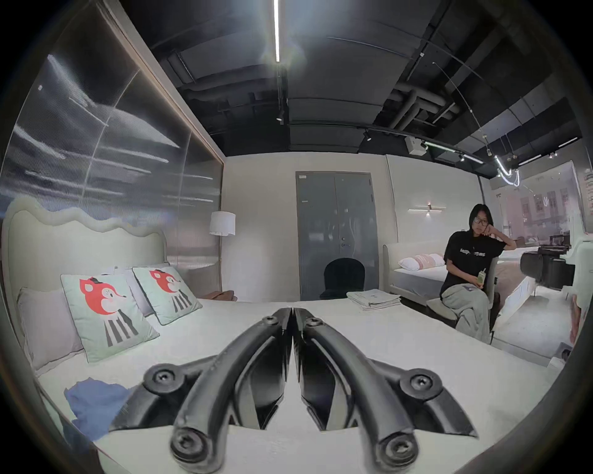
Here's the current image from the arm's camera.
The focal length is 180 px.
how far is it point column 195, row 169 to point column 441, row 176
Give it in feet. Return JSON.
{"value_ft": 16.6}
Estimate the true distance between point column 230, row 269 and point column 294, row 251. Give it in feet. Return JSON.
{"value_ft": 3.8}
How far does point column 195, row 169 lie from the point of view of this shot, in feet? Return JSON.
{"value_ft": 6.9}
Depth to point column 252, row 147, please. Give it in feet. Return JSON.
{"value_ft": 10.3}
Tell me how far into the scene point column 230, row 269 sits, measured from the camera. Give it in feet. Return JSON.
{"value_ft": 9.5}
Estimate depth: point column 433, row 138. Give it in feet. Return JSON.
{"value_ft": 10.1}
